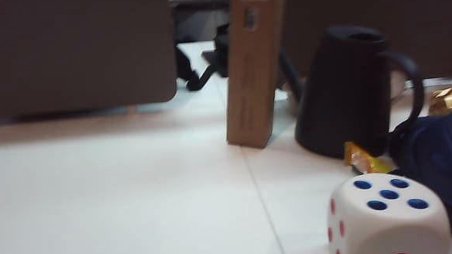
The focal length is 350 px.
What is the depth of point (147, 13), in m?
0.668
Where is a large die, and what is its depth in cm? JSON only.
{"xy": [389, 234], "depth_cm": 28.9}
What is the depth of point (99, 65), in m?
0.705
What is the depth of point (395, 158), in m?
0.532
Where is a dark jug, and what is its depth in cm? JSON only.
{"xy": [346, 96], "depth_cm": 52.4}
